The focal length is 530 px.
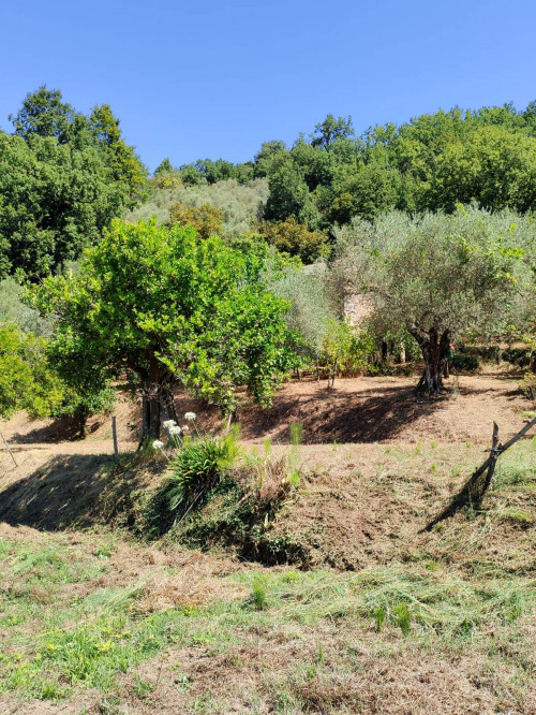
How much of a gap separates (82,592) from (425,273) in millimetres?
12709

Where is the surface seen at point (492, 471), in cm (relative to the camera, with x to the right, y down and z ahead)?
(323, 164, 763)

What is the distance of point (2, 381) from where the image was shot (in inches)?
705

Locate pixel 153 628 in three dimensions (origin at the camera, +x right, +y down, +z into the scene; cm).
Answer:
(-139, 331, 647)

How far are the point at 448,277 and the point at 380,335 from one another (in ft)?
11.8

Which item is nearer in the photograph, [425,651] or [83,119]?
[425,651]

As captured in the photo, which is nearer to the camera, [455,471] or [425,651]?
[425,651]

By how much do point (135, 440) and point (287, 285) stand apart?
9.34 m

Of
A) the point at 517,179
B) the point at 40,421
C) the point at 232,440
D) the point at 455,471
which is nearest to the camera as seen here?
the point at 455,471

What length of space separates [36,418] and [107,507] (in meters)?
17.9

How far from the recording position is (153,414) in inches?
551

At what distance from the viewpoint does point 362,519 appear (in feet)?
27.1

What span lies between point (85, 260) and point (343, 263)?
495 inches

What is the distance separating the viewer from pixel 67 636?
250 inches

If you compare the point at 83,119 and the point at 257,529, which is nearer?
the point at 257,529

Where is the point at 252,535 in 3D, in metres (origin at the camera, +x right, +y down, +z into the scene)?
(-0.26, 2.95, 8.81)

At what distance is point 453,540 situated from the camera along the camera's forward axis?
288 inches

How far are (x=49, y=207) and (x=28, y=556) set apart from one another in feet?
135

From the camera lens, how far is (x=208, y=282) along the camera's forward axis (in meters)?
11.7

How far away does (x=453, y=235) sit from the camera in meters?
15.4

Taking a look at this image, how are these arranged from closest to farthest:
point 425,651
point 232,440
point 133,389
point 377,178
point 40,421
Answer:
point 425,651 → point 232,440 → point 133,389 → point 40,421 → point 377,178

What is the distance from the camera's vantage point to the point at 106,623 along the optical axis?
6699 millimetres

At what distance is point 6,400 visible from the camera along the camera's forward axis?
18.7 meters
